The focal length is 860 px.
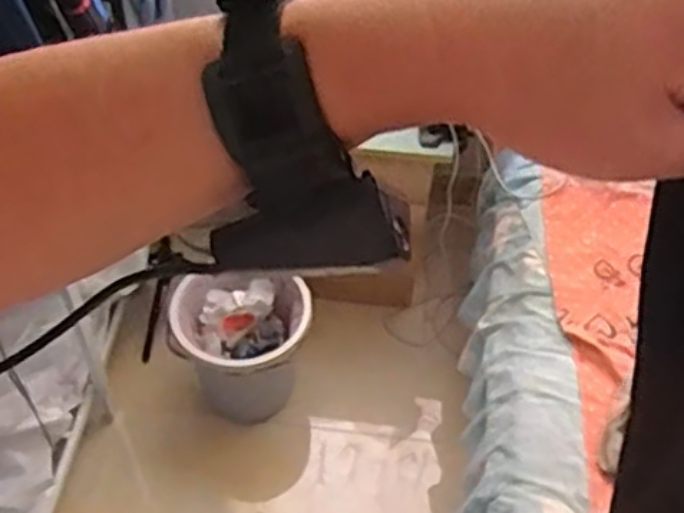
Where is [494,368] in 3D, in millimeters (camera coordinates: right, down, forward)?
(246, 182, 1386)

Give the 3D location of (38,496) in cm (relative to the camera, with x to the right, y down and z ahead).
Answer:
(-51.9, 41.0, 147.6)

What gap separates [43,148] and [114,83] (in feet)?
0.122

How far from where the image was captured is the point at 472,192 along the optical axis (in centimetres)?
195.3

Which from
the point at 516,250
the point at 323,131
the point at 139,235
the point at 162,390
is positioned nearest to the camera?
the point at 323,131

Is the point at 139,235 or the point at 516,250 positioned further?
the point at 516,250

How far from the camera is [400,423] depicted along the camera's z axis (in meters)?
2.498

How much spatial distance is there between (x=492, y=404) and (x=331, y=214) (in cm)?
109.6

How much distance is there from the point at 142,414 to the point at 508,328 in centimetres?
86.7

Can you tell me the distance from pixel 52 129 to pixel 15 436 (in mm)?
1242

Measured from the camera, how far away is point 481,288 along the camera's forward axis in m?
1.581

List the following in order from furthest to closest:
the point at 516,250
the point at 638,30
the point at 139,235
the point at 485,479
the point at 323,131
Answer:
the point at 516,250
the point at 485,479
the point at 139,235
the point at 323,131
the point at 638,30

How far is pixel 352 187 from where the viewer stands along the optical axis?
29.7cm

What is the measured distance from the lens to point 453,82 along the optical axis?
0.278 metres

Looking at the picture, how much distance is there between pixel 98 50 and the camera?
300 mm

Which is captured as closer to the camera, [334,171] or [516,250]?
[334,171]

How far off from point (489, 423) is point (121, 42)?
1104 millimetres

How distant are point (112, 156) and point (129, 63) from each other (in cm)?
3.6

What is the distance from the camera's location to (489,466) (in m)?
1.264

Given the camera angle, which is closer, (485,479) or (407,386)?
(485,479)

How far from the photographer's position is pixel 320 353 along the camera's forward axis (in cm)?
240.1

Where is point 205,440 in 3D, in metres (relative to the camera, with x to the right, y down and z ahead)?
(-0.300, 0.405, 1.896)

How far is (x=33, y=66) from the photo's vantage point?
0.999 ft
